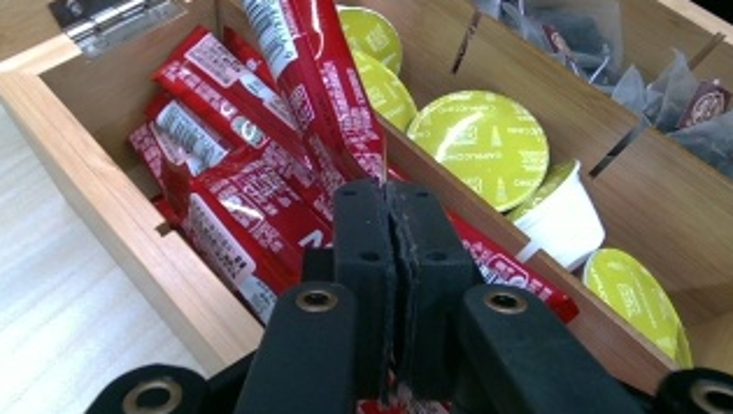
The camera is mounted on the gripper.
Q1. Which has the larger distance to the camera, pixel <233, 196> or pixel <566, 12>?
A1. Pixel <566, 12> is further.

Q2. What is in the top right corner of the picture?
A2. Translucent packets, possibly tea bags

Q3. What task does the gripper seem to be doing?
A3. Picking up a red packet

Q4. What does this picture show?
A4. A black gripper reaches into a divided wooden box holding red packets, white pods with yellow-green lids, and translucent packets.

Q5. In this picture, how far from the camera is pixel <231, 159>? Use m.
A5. Approximately 0.152 meters.

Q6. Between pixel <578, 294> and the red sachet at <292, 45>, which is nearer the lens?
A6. The nearer one is the red sachet at <292, 45>.

